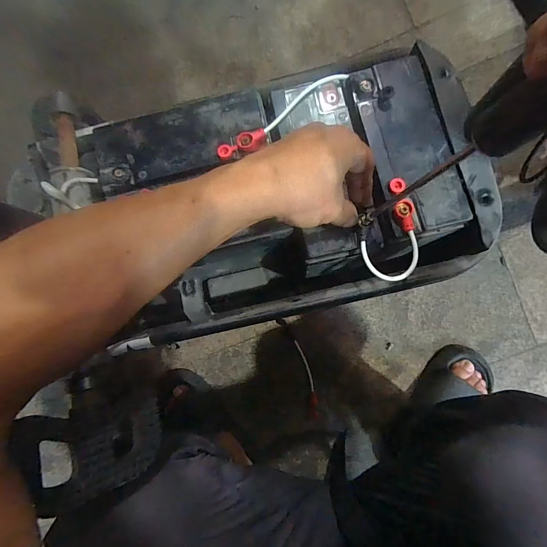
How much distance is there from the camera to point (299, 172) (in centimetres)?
21.8

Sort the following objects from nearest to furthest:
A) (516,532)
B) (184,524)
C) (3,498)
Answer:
(3,498) → (516,532) → (184,524)

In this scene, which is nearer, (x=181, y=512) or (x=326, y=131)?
(x=326, y=131)

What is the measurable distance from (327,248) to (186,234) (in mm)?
151

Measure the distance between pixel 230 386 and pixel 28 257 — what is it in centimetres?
51.3

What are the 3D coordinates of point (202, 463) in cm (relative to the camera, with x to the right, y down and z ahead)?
(-6.2, 16.8, 29.2)

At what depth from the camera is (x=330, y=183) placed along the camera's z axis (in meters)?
0.232

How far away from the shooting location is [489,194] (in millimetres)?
298

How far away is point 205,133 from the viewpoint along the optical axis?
0.330 meters

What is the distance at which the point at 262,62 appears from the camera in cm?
60.0

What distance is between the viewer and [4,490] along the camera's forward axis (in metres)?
0.151

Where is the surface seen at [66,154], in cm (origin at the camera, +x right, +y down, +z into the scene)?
(-21.2, -12.1, 33.9)

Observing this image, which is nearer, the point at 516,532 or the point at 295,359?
the point at 516,532

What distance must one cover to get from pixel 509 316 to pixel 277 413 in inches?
17.62

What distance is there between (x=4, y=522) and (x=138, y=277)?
0.121 m

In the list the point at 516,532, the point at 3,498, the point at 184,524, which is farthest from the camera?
the point at 184,524

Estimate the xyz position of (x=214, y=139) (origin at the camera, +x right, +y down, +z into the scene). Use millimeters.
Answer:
(-58, -133, 329)

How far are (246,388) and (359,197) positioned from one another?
449 mm

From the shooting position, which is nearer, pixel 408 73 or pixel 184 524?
pixel 184 524

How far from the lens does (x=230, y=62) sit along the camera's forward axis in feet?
1.973

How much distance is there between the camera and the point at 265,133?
32.2 cm

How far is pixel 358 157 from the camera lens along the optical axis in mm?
251

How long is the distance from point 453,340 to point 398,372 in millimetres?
112
